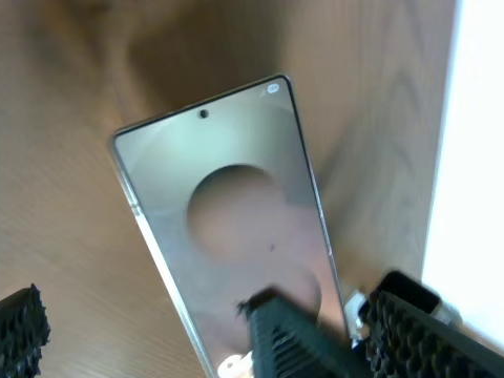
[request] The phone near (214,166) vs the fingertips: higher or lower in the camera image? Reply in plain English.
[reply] In the camera image, the phone near (214,166) appears higher than the fingertips.
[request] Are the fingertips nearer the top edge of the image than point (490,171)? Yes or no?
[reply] No.
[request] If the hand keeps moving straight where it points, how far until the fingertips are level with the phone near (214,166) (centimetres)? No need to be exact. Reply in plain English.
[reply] Along where the gripper points, the separation between its tips and the phone near (214,166) is 6 centimetres.
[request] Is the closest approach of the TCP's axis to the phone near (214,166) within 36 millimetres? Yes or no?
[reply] yes
